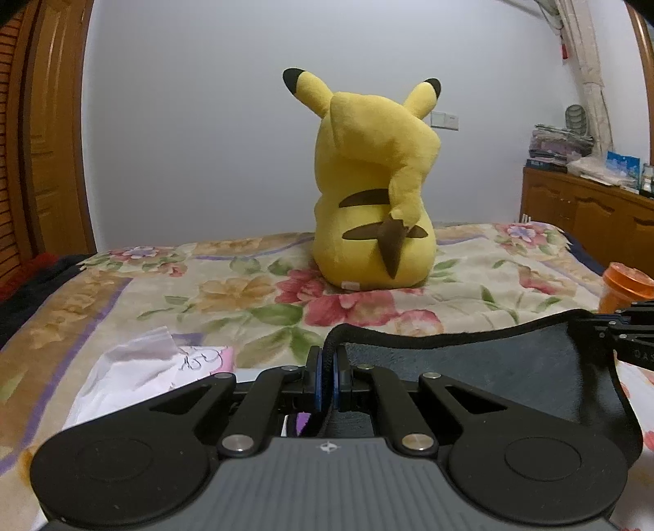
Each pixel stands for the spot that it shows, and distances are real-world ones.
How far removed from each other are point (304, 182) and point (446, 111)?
33.92 inches

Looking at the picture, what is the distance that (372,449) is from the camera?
0.058 metres

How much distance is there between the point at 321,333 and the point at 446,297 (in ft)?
0.777

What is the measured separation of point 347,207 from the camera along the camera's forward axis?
507 mm

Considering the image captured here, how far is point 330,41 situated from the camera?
3.729ft

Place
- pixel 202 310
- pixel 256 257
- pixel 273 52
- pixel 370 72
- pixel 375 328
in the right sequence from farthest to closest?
pixel 370 72, pixel 273 52, pixel 256 257, pixel 202 310, pixel 375 328

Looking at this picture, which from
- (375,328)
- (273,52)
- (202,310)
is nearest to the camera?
(375,328)

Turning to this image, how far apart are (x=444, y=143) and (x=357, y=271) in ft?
4.251

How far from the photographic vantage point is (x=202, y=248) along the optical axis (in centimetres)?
72.3

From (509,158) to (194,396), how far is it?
6.364 feet

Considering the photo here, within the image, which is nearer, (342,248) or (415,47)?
(342,248)

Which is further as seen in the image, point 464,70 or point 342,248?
point 464,70

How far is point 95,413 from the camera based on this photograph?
146 millimetres

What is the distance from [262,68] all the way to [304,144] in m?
0.455

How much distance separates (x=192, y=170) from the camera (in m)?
1.313

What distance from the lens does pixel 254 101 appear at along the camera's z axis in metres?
1.223

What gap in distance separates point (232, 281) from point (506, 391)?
20.25 inches

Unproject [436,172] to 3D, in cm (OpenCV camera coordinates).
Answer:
(56.5, -59.5, 148.6)

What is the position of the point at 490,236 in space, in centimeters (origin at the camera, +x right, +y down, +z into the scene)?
(46.0, -13.5, 78.7)

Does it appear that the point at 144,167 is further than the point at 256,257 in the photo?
Yes

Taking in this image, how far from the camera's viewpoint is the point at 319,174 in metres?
0.559

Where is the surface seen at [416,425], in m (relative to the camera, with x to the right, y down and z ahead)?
(0.021, 0.034, 0.066)

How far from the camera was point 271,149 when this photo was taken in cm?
133.5
